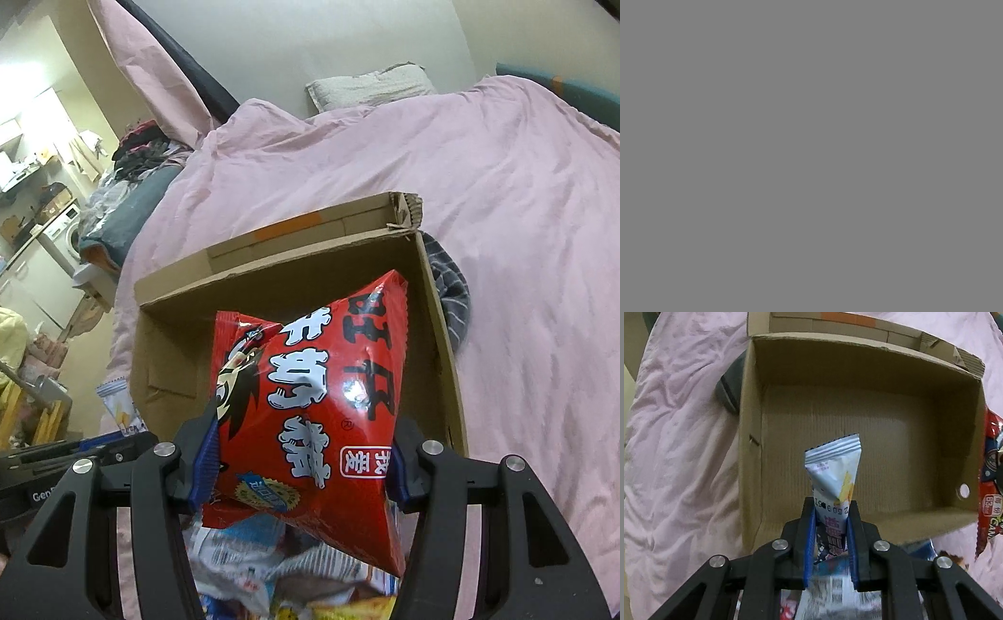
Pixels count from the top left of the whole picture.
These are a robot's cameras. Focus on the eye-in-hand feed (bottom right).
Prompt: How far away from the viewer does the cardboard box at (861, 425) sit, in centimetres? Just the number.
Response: 26.2

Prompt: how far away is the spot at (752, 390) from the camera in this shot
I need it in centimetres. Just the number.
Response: 17.2

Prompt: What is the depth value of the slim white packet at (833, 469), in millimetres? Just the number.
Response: 94

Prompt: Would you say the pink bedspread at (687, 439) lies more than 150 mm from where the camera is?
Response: yes

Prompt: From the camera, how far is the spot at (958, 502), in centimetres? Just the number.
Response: 24.2

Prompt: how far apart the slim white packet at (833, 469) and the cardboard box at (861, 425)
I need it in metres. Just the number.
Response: 0.185

